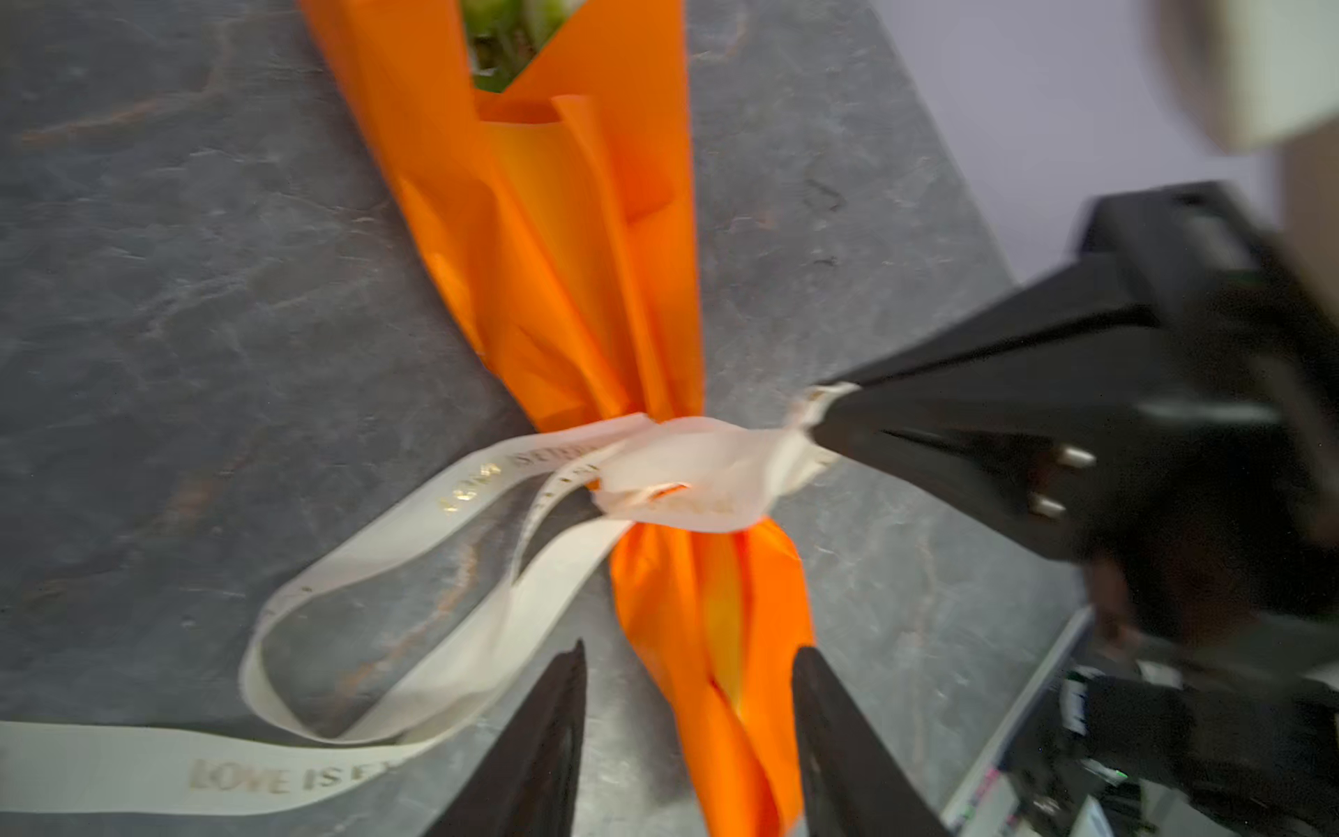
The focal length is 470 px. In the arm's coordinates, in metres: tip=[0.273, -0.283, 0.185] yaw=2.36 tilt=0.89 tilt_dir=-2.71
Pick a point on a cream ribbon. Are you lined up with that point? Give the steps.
Cream ribbon: pixel (696, 462)
Spot straight below the gripper: (541, 632)
Offset right in the image ≈ 0.038 m
Offset up in the image ≈ 0.062 m
Image right, in the arm's axes = (cos(yaw), sin(yaw)) = (cos(2.36), sin(2.36)) = (-0.710, 0.704)
Image up, in the arm's axes = (-sin(yaw), cos(yaw)) = (-0.704, -0.710)
Move = offset right * image right + offset up * image up = 0.038 * (-0.710, 0.704) + 0.062 * (-0.704, -0.710) = (-0.071, -0.017) m
Goal = tip + move = (0.273, -0.283) + (-0.071, -0.017) = (0.202, -0.300) m
Length of the move = sqrt((-0.071)^2 + (-0.017)^2) = 0.073 m
Lined up (within 0.02 m)? 0.073 >= 0.02, so no
